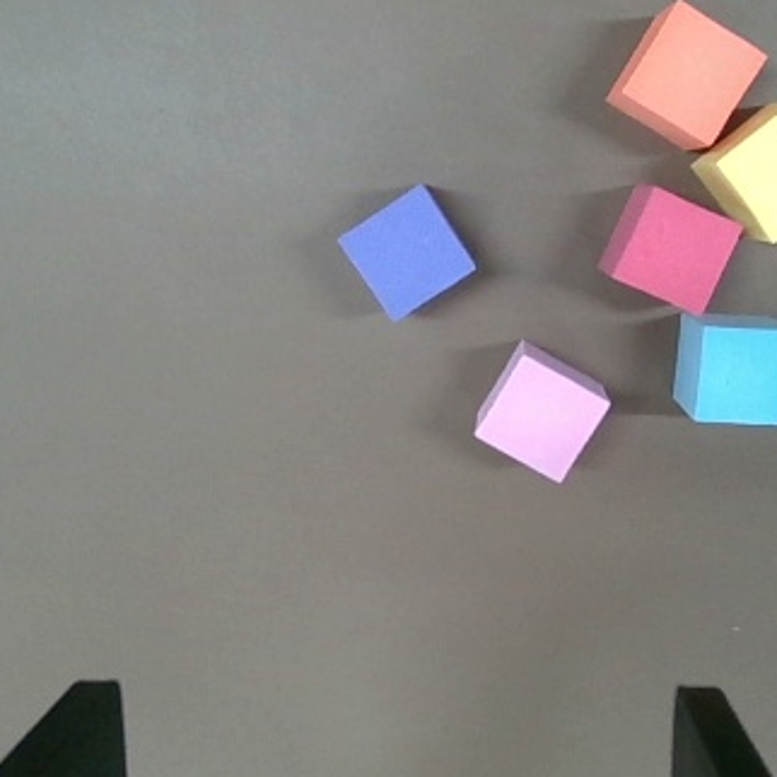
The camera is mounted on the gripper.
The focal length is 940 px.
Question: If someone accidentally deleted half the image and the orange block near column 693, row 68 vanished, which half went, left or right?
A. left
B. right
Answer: B. right

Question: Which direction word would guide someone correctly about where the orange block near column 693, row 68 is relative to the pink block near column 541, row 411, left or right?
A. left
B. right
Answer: B. right

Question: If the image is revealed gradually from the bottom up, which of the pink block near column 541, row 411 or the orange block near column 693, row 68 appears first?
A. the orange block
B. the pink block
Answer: B. the pink block

